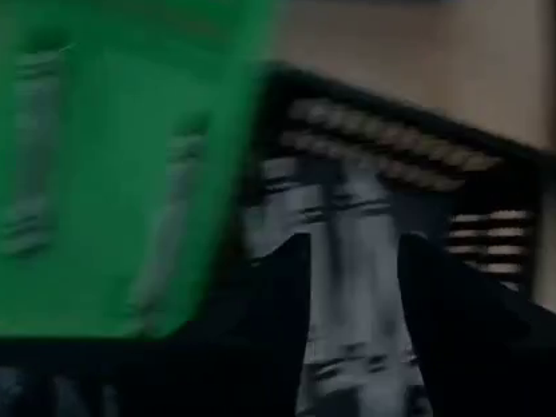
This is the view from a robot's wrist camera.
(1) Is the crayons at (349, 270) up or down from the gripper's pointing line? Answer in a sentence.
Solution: The gripper should go down.
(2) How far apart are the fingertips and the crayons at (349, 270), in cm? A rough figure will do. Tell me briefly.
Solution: Looks like 7 cm.
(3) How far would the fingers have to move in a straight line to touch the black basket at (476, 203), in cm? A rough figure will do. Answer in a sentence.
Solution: The black basket at (476, 203) is 9 cm away.
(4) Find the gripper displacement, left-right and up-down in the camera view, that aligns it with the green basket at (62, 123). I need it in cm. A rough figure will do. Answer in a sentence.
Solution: Correction is 11 cm left and 2 cm up.
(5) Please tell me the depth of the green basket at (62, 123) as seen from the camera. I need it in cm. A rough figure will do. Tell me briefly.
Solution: Roughly 17 cm.
